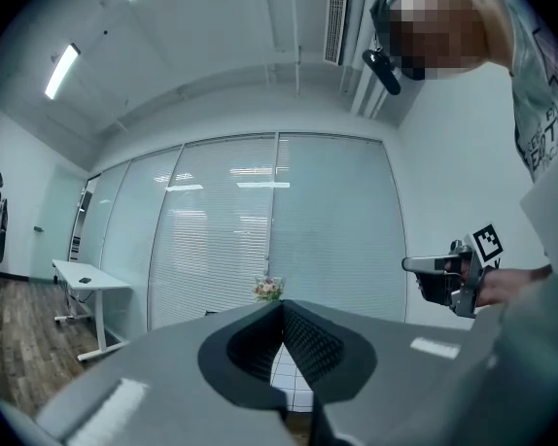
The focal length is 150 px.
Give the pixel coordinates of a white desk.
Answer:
(87, 280)

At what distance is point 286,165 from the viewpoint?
1.258 m

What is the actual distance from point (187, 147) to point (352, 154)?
1.799 meters

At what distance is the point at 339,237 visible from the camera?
103.6cm

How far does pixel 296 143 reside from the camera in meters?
1.332

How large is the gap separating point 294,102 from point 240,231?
5.491 ft

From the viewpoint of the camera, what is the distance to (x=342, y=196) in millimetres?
1128

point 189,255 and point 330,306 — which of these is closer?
point 330,306

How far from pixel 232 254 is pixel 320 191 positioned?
0.847 metres

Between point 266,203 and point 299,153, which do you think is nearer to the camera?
point 266,203

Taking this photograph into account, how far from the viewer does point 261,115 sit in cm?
148.3

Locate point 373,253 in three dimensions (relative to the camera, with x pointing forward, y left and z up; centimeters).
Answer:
(97.5, -71.7, -22.4)

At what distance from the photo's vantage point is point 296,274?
3.238 feet

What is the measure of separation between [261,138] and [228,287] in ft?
4.615

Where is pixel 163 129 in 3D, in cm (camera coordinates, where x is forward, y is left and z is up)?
(163.2, 167.9, 137.7)

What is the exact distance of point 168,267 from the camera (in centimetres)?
107.5

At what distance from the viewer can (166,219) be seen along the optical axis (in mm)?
1210
